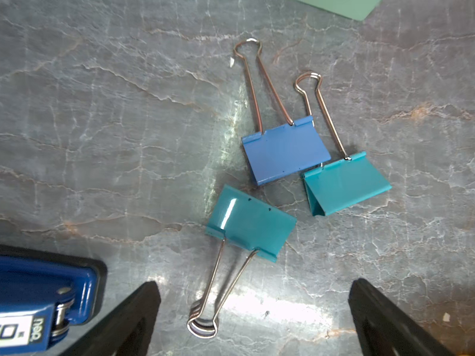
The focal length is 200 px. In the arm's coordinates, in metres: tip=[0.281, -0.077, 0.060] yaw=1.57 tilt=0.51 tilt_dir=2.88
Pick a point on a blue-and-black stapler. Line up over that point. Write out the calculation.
Blue-and-black stapler: pixel (27, 293)
Spot straight below the gripper: (246, 258)
Error right in the image: about -0.115 m
Error up in the image: about -0.005 m
Image right, in the arm's axes = (cos(yaw), sin(yaw)) = (cos(1.57), sin(1.57)) = (0.001, 1.000)
Image up, in the arm's axes = (-sin(yaw), cos(yaw)) = (-1.000, 0.001)
Move = error right * image right + error up * image up = -0.115 * (0.001, 1.000) + (-0.005) * (-1.000, 0.001) = (0.005, -0.115) m
Goal = tip + move = (0.281, -0.077) + (0.005, -0.115) = (0.286, -0.192) m
Distance to move = sqrt(0.005^2 + (-0.115)^2) = 0.115 m
Lined up to begin with (within 0.02 m)? 0.115 >= 0.02, so no
